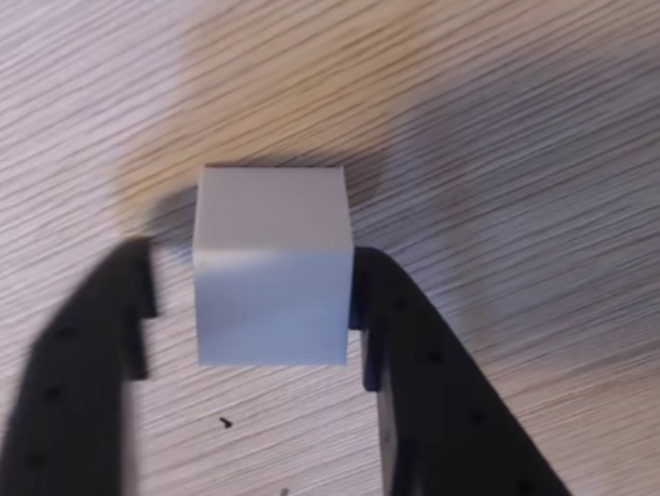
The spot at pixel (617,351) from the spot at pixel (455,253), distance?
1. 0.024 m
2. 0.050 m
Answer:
2
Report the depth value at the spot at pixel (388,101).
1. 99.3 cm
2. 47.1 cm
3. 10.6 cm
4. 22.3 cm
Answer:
3
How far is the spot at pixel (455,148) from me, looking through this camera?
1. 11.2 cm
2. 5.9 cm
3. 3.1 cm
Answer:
1
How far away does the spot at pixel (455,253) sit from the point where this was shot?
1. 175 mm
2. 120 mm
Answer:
2
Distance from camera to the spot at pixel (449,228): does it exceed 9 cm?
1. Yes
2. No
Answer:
1
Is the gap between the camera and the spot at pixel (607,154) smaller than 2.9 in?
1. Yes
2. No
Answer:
2
